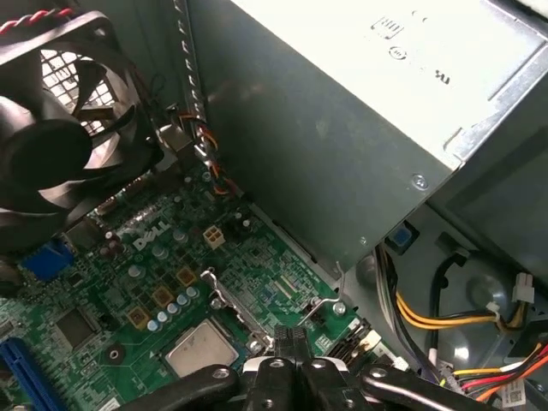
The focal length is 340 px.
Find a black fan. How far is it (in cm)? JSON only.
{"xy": [51, 129], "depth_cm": 13.6}
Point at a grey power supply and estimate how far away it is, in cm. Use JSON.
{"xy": [342, 111], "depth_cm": 12.0}
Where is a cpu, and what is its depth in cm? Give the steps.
Location: (201, 350)
Opposite edges: (175, 372), (223, 336)
Size in pixels = sqrt((223 - 175)^2 + (372 - 336)^2) = 60 px
Real size ≈ 3.3 cm
Distance from the camera = focal length * real size / size in pixels = 340 * 3.3 / 60 = 18.7 cm
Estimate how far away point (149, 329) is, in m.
0.20
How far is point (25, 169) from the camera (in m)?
0.14
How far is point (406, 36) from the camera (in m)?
0.12
